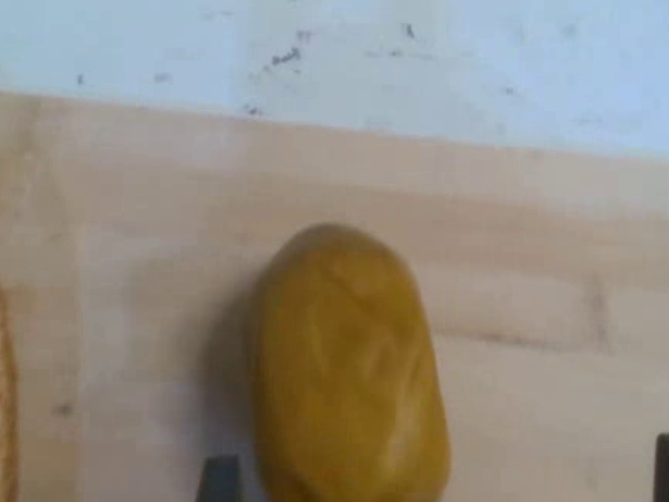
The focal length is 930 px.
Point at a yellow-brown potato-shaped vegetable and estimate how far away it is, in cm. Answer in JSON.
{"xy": [353, 451], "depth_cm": 22.6}
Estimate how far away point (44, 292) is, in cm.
29.5
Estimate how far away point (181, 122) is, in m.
0.320
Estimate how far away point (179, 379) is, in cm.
28.8
